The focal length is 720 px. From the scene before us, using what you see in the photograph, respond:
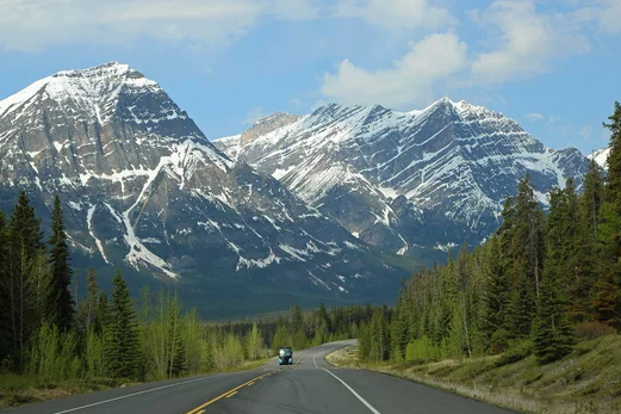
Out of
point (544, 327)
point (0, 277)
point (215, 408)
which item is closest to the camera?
point (215, 408)

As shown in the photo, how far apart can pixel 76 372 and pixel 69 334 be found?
434 cm

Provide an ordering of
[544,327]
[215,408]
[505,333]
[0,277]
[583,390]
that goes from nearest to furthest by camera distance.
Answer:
[215,408] → [583,390] → [544,327] → [0,277] → [505,333]

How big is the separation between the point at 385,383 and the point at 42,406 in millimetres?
17832

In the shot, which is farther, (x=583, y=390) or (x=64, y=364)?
(x=64, y=364)

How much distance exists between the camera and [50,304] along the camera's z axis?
62.5 m

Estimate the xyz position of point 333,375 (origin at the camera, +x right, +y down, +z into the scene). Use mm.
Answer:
(1560, 11574, 49166)

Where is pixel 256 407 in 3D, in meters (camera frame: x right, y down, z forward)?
(-1.68, 6.28, 22.39)

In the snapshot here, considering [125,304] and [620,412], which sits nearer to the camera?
[620,412]

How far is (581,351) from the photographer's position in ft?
135

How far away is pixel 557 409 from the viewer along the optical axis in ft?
71.6

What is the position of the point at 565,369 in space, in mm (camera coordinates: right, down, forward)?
(14055, 8932, 39352)

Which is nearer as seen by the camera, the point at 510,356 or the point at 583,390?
the point at 583,390

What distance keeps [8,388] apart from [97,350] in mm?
40494

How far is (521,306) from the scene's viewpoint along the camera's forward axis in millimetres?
64575

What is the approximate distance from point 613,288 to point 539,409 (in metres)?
35.5

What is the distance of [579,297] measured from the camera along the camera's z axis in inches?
2512

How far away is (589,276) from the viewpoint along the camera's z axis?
6163 cm

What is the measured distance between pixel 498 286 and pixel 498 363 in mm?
22046

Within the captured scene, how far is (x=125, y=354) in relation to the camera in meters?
71.1

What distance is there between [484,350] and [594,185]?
2167cm

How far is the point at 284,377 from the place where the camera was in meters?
46.2

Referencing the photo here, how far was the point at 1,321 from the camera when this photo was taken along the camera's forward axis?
173ft
